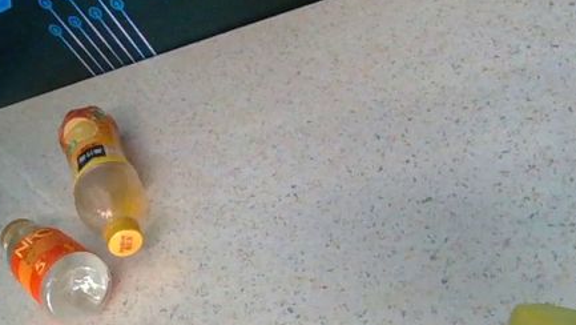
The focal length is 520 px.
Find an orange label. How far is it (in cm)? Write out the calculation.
Pixel: (43, 247)
Opposite edges: (20, 283), (64, 234)
Apparent size = sqrt((64 - 20)**2 + (283 - 234)**2) = 66 px
Real size ~ 5.4 cm
Depth = focal length * real size / apparent size = 520 * 5.4 / 66 = 42.5 cm
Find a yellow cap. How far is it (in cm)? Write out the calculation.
Pixel: (123, 233)
Opposite edges: (118, 220), (129, 254)
Apparent size = sqrt((129 - 118)**2 + (254 - 220)**2) = 36 px
Real size ~ 3.1 cm
Depth = focal length * real size / apparent size = 520 * 3.1 / 36 = 44.8 cm
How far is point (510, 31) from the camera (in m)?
0.416
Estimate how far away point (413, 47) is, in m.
0.461
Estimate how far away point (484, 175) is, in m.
0.347
